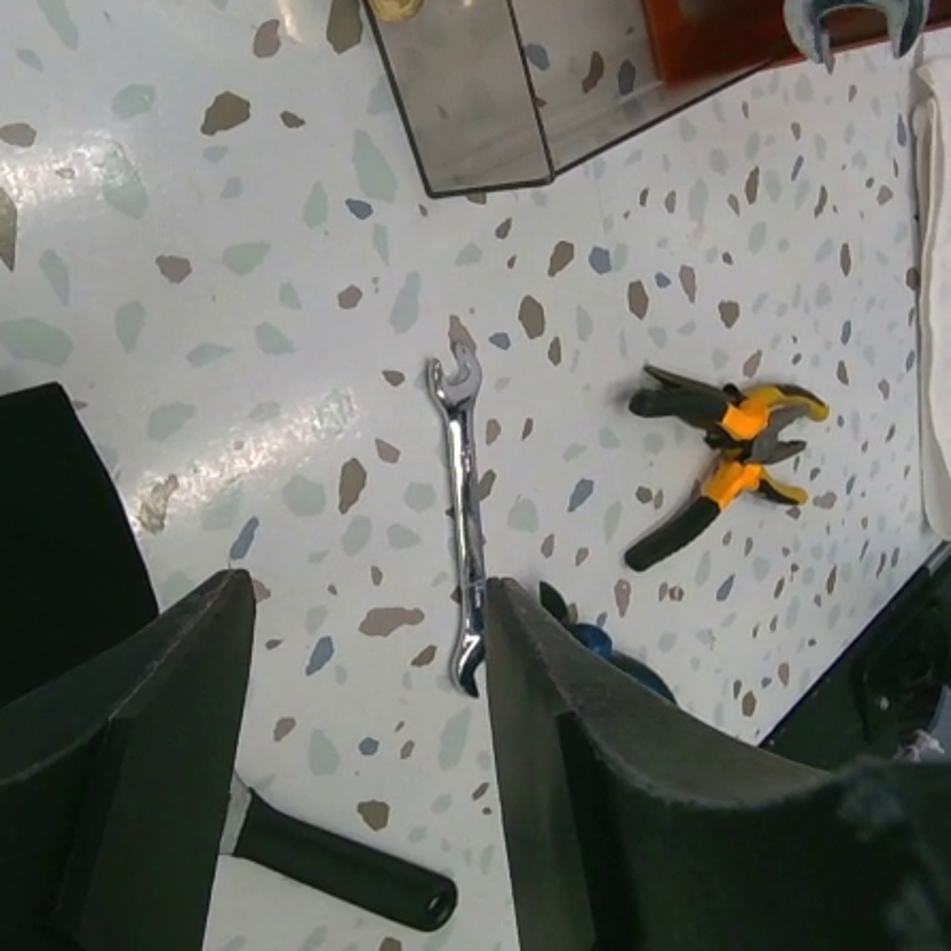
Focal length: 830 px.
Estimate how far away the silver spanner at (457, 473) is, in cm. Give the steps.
Actual span ≈ 14.7 cm
Endpoints: (454, 342), (464, 689)
Span in pixels = √((464 − 454)² + (689 − 342)²) = 347 px
Depth = focal length × actual span ÷ span in pixels = 830 × 14.7 ÷ 347 = 35.2 cm
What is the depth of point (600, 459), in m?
0.396
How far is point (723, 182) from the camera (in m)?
0.427
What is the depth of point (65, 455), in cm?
23.2
